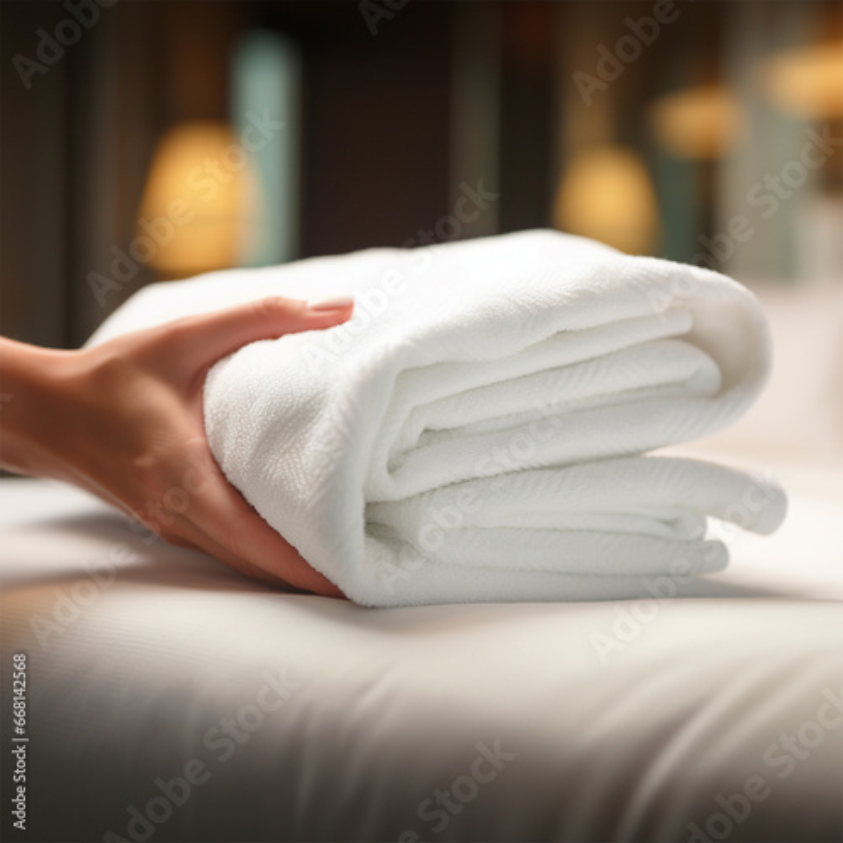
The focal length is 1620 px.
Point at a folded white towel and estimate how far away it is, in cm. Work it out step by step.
Position in the image: (486, 418)
Endpoints: (91, 338), (779, 489)
Size in the image = √((779 - 91)² + (489 - 338)²) = 704 px
Real size ≈ 29.0 cm
Distance = focal length · real size / size in the image = 1620 · 29.0 / 704 = 66.7 cm
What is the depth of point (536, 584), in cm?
67.0
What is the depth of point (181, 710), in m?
0.607
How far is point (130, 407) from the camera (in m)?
0.716
